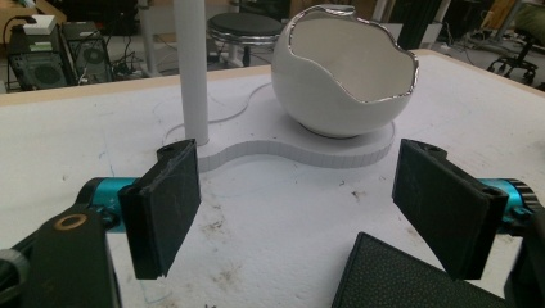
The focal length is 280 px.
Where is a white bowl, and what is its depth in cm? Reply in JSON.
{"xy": [345, 73], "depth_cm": 31.2}
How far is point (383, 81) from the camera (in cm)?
28.7
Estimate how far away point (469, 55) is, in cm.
276.9
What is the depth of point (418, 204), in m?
0.091
